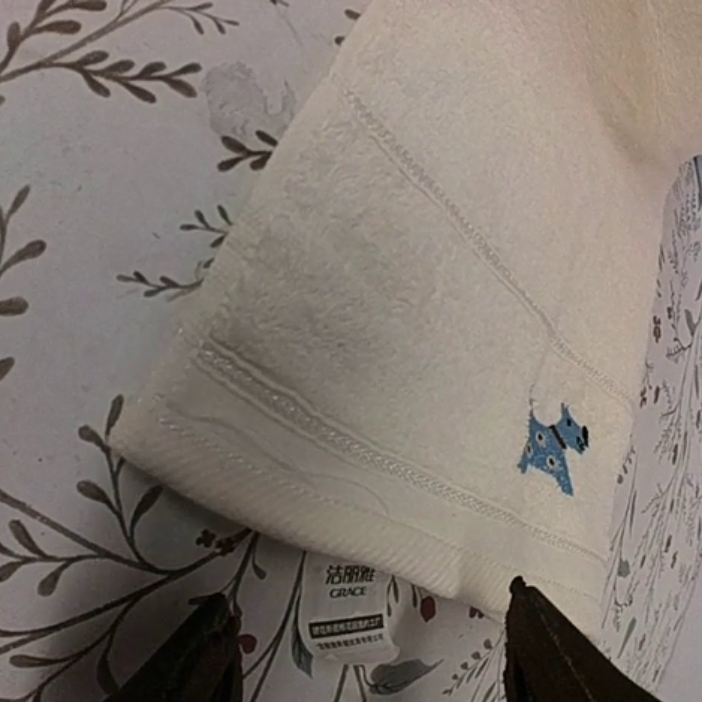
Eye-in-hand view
To end up at the label, should the blue dog motif be nudged left or right?

left

Moving the blue dog motif so it sits at the label: farther from the camera, or closer to the camera?

closer

To increase the distance from the label, which vertical direction in the image should the gripper take?

up

To put the blue dog motif at the label, which way in the frame must it move? Answer with up or down.

down

